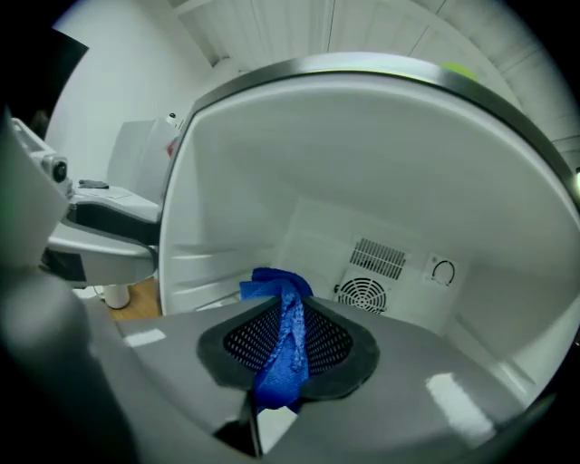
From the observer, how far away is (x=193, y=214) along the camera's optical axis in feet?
0.344

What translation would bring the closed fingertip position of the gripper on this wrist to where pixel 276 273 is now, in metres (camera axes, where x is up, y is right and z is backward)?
(0.010, -0.008, -0.021)

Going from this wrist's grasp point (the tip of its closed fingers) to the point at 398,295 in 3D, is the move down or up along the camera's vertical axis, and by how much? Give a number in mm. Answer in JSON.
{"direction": "down", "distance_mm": 60}

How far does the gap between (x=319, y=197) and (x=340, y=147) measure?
0.508 feet

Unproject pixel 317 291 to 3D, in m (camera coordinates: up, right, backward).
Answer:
(-0.117, 0.046, -0.240)

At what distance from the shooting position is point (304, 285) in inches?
4.71

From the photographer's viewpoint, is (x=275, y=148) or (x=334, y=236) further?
(x=334, y=236)

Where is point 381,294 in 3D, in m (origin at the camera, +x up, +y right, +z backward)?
(-0.109, 0.147, -0.190)

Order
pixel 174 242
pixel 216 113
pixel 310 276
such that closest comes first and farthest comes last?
pixel 216 113 → pixel 174 242 → pixel 310 276

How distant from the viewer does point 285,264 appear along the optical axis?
26.9 centimetres

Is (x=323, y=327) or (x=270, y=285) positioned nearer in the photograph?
(x=323, y=327)

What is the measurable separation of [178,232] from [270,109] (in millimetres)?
115

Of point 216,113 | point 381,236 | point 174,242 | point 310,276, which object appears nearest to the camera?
point 216,113

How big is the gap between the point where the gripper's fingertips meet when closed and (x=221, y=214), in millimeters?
98

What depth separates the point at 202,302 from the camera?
5.38 inches

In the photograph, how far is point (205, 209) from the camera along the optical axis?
0.373 ft

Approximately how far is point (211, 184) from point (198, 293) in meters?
0.120

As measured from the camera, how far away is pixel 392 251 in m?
0.195

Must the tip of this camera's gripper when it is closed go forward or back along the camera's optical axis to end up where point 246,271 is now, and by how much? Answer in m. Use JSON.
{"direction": "forward", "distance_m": 0.091}

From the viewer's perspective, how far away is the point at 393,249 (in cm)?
19.5

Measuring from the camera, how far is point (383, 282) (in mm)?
194

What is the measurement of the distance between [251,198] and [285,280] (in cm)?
10.3

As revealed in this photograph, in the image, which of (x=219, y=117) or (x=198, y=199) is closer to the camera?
(x=219, y=117)

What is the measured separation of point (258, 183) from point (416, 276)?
28.2 cm

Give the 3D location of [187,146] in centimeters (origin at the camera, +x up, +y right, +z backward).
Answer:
(6.4, -8.2, -8.1)

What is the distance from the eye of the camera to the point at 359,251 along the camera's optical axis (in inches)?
8.61

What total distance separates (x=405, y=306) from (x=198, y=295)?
1.013 feet
